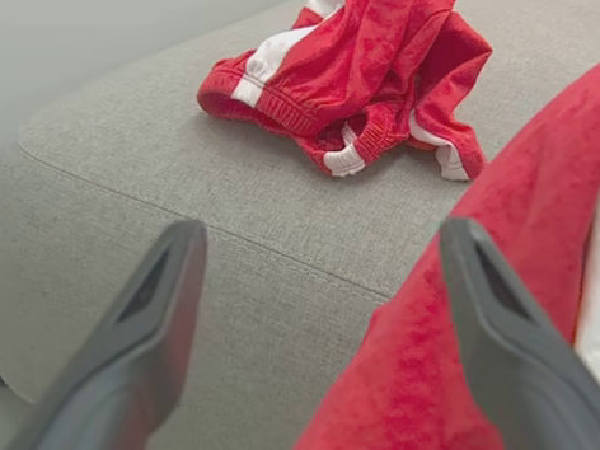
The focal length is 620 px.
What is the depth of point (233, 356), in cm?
36.4
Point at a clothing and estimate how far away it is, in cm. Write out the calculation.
Position in the image: (355, 81)
Edges: (244, 54), (484, 61)
Apparent size = √((484 - 244)² + (61 - 54)²) = 240 px
True size ≈ 14.8 cm
Depth = focal length × true size / apparent size = 620 × 14.8 / 240 = 38.2 cm
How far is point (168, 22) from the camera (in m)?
0.983
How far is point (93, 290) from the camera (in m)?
0.402
